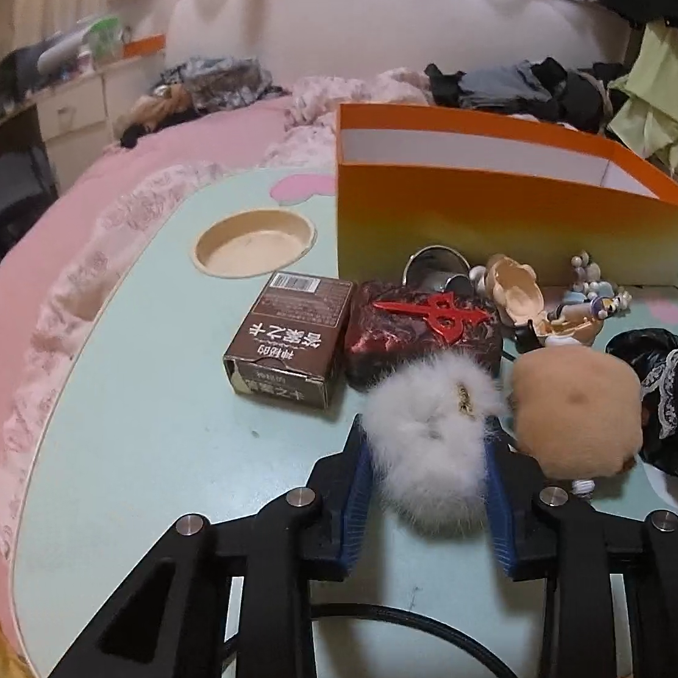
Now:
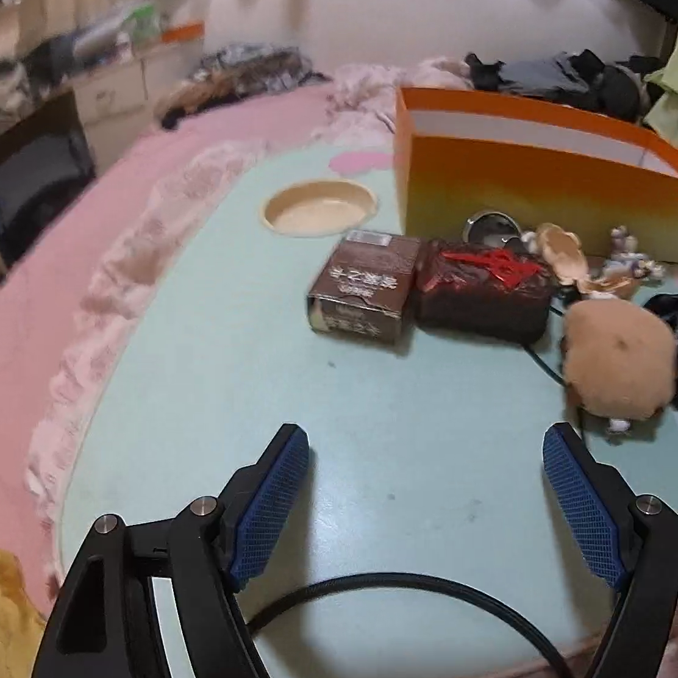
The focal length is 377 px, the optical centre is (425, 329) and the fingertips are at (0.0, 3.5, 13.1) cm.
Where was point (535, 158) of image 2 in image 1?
[485, 183]
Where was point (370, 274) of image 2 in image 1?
[292, 329]
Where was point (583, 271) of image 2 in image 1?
[540, 307]
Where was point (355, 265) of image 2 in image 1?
[276, 319]
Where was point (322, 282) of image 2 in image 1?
[238, 342]
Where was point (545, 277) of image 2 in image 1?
[492, 325]
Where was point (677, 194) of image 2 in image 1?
[643, 213]
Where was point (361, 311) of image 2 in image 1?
[281, 376]
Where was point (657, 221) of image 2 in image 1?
[623, 243]
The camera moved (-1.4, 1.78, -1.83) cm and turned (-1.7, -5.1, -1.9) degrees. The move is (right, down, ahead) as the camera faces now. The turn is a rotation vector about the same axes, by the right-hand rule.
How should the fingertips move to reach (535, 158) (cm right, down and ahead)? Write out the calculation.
Match in image 1: (485, 183)
Lens distortion: too large to triangulate
Estimated depth ≈ 16.6 cm
Right of the camera ≈ 5.4 cm
Down from the camera ≈ -8.4 cm
Offset = (right, down, depth) - fingertips = (5.4, -8.4, 16.6) - (0.0, 3.5, 13.1) = (5.4, -11.9, 3.5) cm
Between the fingers? no
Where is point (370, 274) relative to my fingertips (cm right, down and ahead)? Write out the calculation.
Match in image 1: (292, 329)
Lens distortion: too large to triangulate
Estimated depth ≈ 15.6 cm
Right of the camera = (x - centre x) * depth / focal length = (370 - 425) * 15.6 / 377 = -2.3 cm
Down from the camera = (y - centre y) * depth / focal length = (274 - 329) * 15.6 / 377 = -2.3 cm
Offset = (right, down, depth) - fingertips = (-2.3, -2.3, 15.6) - (0.0, 3.5, 13.1) = (-2.3, -5.8, 2.5) cm
Between the fingers? no
